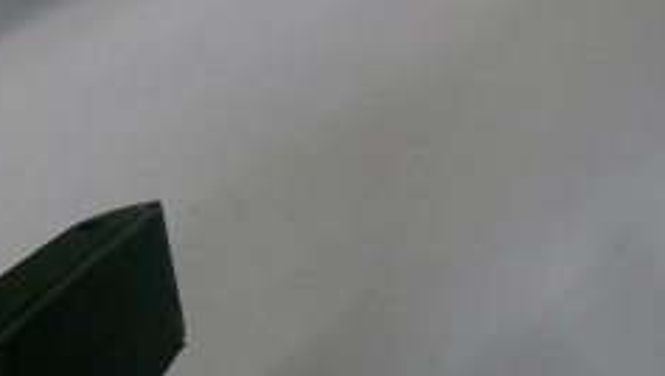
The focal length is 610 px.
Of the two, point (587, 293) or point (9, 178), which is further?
point (9, 178)

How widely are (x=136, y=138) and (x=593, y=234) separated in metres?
0.116

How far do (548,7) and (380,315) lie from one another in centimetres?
10.3

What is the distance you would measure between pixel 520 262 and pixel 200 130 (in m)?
0.088

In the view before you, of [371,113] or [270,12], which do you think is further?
[270,12]

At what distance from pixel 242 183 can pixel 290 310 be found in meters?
0.036

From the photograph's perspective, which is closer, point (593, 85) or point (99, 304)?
point (99, 304)

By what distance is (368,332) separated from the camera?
128 millimetres

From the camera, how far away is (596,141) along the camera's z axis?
0.146m

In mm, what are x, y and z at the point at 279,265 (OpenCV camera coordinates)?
(-12, 18, 141)

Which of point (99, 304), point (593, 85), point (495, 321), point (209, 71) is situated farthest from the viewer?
point (209, 71)

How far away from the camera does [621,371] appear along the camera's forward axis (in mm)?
115

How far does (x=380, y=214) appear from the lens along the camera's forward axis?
144 millimetres

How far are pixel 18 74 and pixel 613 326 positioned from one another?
0.556 ft

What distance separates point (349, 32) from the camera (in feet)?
0.580

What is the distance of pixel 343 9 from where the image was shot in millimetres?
182

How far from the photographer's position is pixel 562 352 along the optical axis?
120 mm

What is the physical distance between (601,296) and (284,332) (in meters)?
0.069

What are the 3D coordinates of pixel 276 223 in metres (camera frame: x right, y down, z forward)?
(-0.013, 0.009, 0.147)

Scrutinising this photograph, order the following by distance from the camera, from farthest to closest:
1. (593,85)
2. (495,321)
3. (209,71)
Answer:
(209,71), (593,85), (495,321)

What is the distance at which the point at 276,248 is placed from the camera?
14.3 cm

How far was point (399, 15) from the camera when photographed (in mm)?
178

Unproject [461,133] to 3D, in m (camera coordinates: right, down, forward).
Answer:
(0.033, -0.014, 0.153)
